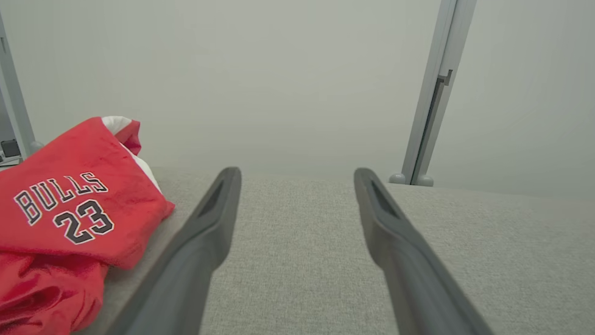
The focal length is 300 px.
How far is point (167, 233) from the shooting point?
31.4cm

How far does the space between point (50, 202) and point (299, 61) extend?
52.5 centimetres

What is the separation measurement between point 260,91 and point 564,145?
73.2 centimetres

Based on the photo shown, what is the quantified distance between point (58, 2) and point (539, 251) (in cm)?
96.5

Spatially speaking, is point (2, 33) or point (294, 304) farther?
point (2, 33)

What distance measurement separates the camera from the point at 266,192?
0.411m

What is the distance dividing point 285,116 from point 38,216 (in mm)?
532

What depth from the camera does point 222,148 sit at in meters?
0.756

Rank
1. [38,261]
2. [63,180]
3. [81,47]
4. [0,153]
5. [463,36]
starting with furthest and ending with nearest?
[0,153] > [81,47] > [463,36] > [63,180] > [38,261]

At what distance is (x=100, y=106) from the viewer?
0.733 metres

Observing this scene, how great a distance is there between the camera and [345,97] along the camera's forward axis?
2.197 ft

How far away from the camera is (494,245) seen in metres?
0.321

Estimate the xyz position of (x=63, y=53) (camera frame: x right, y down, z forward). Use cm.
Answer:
(-54.6, -26.6, 68.0)

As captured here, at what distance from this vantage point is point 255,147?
0.746 m

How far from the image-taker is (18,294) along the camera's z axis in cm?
18.5

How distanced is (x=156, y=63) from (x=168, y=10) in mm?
121

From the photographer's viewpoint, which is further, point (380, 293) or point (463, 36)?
point (463, 36)

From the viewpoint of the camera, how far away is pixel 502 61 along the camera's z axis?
0.604 metres

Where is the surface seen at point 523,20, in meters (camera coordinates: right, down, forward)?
(0.460, -0.300, 0.565)

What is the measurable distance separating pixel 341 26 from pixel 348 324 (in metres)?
0.559

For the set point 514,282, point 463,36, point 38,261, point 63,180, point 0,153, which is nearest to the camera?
point 38,261

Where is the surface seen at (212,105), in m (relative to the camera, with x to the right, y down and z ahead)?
(-0.200, -0.149, 0.707)
